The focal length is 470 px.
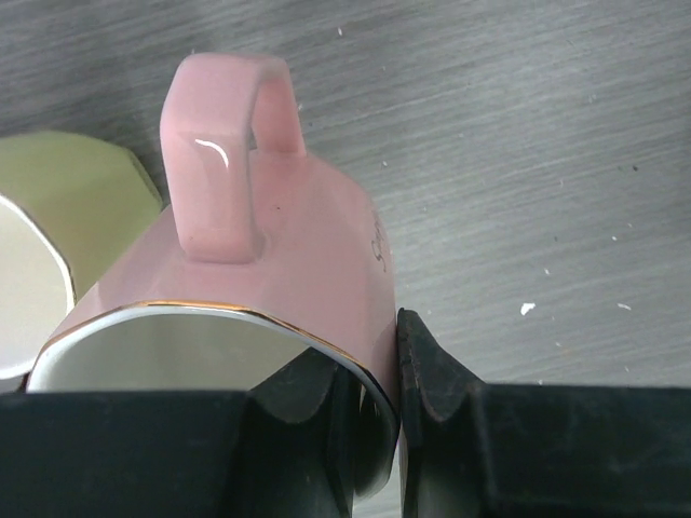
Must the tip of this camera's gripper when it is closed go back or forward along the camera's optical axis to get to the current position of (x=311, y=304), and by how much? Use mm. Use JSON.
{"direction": "back", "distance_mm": 51}

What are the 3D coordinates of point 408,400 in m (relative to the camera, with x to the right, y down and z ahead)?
(0.011, 0.024, 0.080)

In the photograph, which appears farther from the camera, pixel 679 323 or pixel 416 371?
pixel 679 323

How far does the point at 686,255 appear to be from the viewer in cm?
27.3

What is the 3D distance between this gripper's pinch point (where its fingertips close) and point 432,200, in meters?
0.135

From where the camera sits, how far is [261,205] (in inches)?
4.72

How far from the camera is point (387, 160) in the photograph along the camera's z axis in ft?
0.847

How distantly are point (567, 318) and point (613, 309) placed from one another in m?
0.031

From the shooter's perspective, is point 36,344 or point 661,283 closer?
point 36,344

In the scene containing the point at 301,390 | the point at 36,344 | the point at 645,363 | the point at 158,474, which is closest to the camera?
the point at 158,474

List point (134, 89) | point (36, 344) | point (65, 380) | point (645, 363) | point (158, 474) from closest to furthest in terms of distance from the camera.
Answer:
point (158, 474)
point (65, 380)
point (36, 344)
point (134, 89)
point (645, 363)

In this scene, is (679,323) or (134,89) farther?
(679,323)

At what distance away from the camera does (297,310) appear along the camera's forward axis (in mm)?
95

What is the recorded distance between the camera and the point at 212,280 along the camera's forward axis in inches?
3.64

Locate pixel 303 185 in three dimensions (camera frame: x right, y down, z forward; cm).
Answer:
(-1.1, -2.1, 13.3)

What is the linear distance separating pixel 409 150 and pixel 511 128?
0.057 metres

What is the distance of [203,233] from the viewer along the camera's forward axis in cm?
9.2

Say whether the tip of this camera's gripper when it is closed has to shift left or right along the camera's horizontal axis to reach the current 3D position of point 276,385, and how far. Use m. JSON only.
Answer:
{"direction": "left", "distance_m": 0.022}

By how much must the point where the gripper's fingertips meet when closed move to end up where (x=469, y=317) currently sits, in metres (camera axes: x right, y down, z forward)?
(0.070, 0.019, 0.147)

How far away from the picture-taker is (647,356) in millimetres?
304

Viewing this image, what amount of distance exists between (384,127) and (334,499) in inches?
8.15

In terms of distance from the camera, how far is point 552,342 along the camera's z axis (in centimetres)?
30.1

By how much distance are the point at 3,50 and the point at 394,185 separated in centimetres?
20.7

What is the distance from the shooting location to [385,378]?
0.342 ft

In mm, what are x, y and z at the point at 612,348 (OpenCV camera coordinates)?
(182, 61, 302)

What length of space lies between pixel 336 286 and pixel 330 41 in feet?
0.570

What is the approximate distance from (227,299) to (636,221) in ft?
0.874
